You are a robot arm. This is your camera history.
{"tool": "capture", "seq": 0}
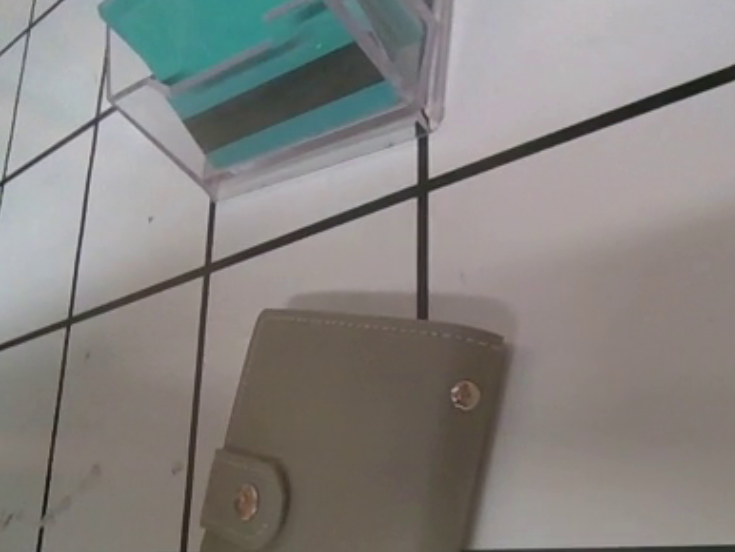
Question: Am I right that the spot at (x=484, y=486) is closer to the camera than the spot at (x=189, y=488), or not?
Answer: Yes.

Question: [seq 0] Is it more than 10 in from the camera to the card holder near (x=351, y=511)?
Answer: No.

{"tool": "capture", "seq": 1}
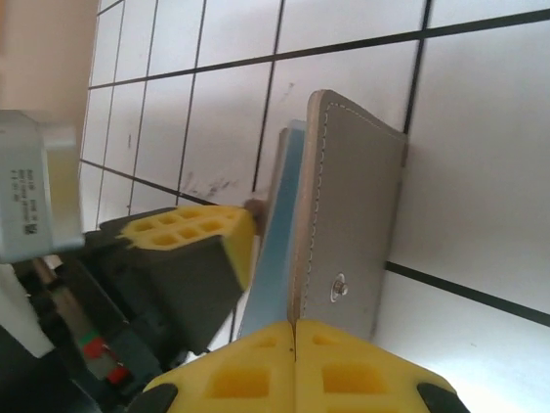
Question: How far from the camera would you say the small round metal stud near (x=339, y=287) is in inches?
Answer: 4.8

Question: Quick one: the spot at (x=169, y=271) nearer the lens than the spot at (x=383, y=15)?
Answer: Yes.

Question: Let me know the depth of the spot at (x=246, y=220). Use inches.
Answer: 7.8

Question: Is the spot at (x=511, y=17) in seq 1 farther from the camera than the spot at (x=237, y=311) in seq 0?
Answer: No.

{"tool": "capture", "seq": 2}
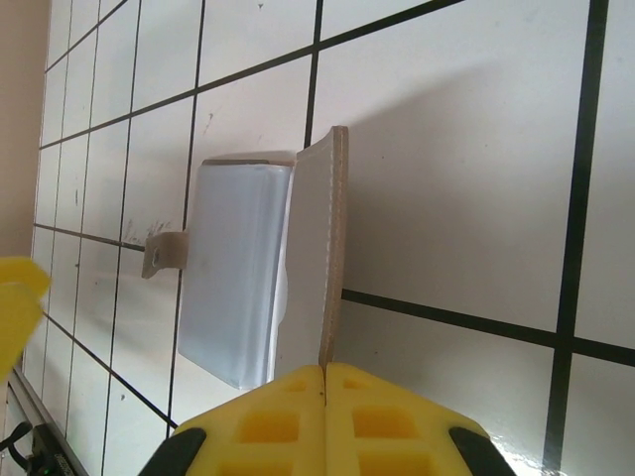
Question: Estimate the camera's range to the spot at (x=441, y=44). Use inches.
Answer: 4.9

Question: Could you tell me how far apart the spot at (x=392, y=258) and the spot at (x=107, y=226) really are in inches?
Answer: 10.9

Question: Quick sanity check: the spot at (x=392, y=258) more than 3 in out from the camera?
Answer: Yes.

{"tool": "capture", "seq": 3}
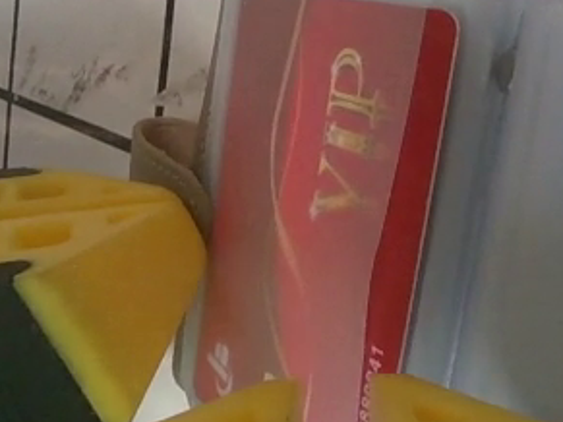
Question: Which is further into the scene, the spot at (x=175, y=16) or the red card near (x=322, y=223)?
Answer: spot at (x=175, y=16)

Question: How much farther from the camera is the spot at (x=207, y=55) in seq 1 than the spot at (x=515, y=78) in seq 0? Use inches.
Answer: 3.7

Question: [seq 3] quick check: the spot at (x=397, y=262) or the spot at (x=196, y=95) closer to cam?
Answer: spot at (x=397, y=262)

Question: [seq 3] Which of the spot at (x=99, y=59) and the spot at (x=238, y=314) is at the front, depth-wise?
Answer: spot at (x=238, y=314)

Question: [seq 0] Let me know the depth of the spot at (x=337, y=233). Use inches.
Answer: 9.2

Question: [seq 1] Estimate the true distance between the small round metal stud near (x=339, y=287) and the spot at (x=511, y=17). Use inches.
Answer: 4.5

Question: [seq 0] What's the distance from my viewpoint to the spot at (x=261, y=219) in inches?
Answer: 10.4

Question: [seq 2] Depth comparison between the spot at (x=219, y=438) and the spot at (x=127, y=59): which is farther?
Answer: spot at (x=127, y=59)

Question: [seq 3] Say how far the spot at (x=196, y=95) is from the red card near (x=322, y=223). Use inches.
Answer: 2.5

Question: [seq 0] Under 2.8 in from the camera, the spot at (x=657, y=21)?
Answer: No.

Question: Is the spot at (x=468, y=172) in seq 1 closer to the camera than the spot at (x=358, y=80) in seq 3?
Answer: No.

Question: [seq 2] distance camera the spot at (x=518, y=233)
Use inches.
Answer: 4.2

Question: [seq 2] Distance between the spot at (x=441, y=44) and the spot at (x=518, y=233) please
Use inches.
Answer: 2.6

